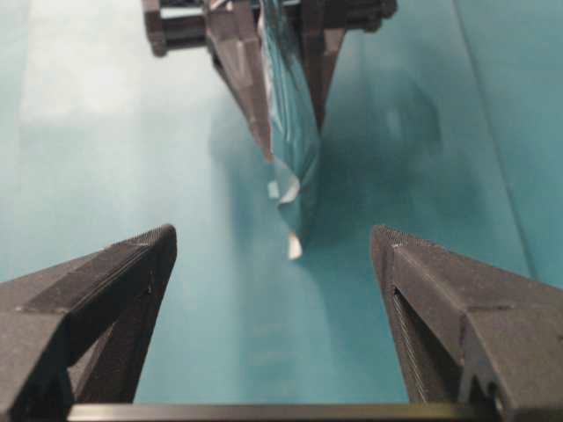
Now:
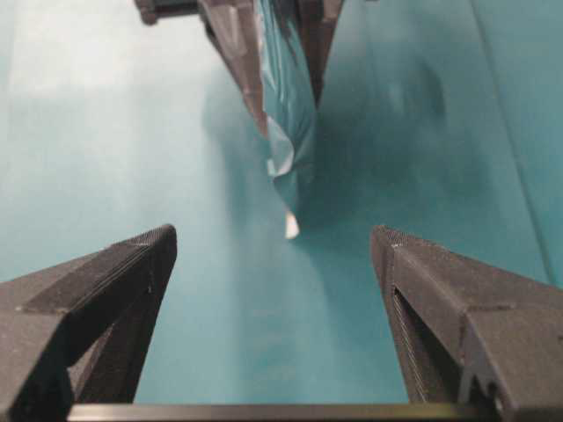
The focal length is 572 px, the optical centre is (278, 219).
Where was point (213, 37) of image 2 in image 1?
[220, 69]
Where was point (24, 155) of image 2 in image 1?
[33, 176]
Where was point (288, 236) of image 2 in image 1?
[291, 256]
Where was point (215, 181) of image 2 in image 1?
[219, 203]
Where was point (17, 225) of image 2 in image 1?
[26, 244]
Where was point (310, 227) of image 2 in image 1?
[312, 248]
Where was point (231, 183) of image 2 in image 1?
[235, 204]
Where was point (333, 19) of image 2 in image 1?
[334, 53]
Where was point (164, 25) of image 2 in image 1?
[173, 57]
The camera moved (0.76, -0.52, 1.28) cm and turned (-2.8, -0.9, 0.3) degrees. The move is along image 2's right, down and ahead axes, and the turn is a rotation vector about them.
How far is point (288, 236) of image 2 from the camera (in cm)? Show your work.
Same point in image 1: (291, 256)
Lens distortion: small
Without the rotation = (291, 256) rotated by (2.8, 0.9, -0.3) degrees = (300, 228)
Parallax in x = 300 − 288 = 12 px
Pixels from centre = 300 − 278 = 22 px
Depth = (focal length × move right − pixels from centre × move ahead) / parallax = (572 × 0.76 − 22 × 1.28) / 12 = (434.72 − 28.16) / 12 = 406.56 / 12 = 33.9 cm
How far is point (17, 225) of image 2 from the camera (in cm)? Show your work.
Same point in image 1: (26, 244)
Lens distortion: small
Without the rotation = (26, 244) rotated by (2.8, 0.9, -0.3) degrees = (37, 217)
Parallax in x = 37 − 17 = 20 px
Pixels from centre = 37 − 278 = -241 px
Depth = (focal length × move right − pixels from centre × move ahead) / parallax = (572 × 0.76 − (-241) × 1.28) / 20 = (434.72 − (-308.48)) / 20 = 743.2 / 20 = 37.2 cm
